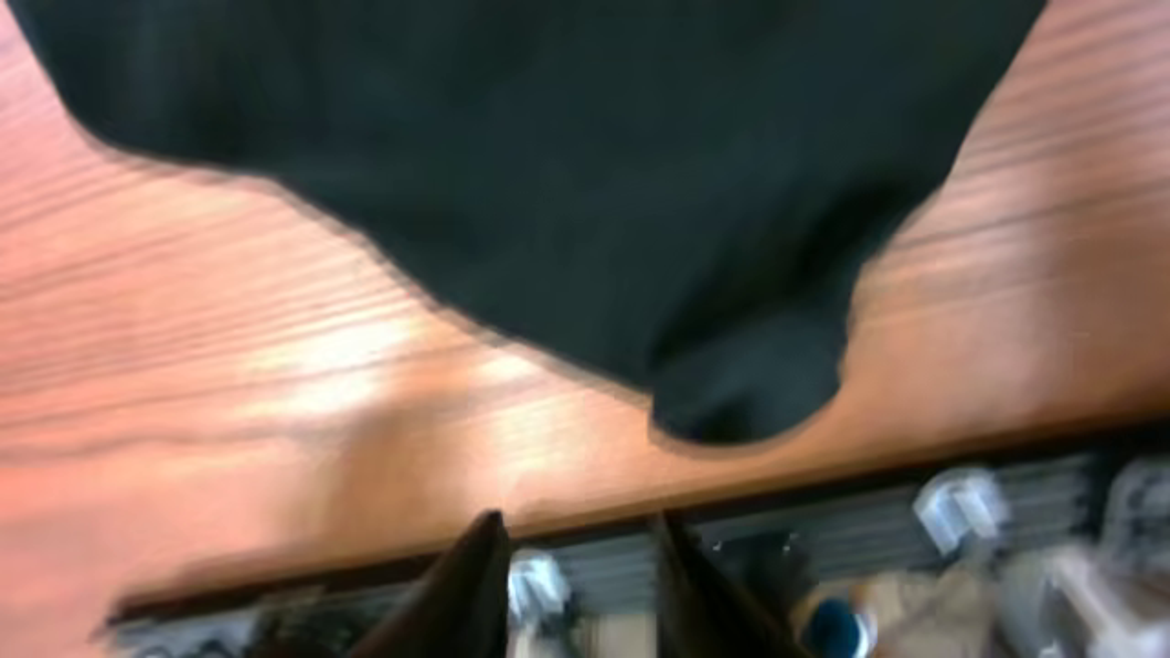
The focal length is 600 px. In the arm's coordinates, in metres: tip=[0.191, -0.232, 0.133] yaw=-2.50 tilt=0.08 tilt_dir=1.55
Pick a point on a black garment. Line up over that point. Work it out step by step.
Black garment: at (635, 167)
Where the gripper would land: (603, 228)
Gap right in the picture ≈ 0.010 m
Gap up in the picture ≈ 0.024 m
Picture right, in the arm's axes = (cos(yaw), sin(yaw)) = (cos(-2.50), sin(-2.50)) = (-0.801, -0.598)
Picture up, in the arm's axes = (-sin(yaw), cos(yaw)) = (0.598, -0.801)
Move = gap right × picture right + gap up × picture up = 0.010 × (-0.801, -0.598) + 0.024 × (0.598, -0.801) = (0.006, -0.025) m
New position = tip + move = (0.191, -0.232) + (0.006, -0.025) = (0.197, -0.257) m
Distance to move = √(0.006² + (-0.025)²) = 0.026 m
Already lined up (within 0.02 m)? 0.026 ≥ 0.02, so no
